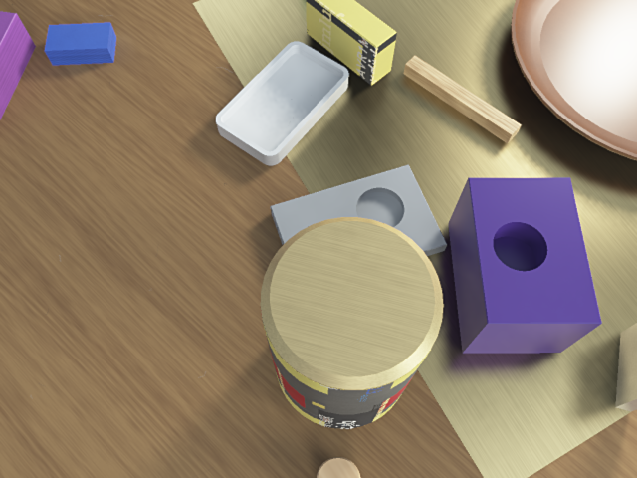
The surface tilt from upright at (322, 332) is 90 degrees.
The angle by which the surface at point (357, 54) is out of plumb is 0 degrees.
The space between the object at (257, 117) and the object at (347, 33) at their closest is 0.9 centimetres.
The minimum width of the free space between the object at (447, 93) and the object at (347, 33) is 0.9 centimetres.
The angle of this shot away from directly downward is 26 degrees.
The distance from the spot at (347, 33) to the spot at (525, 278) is 20.6 centimetres.
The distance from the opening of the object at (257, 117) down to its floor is 0.8 centimetres.
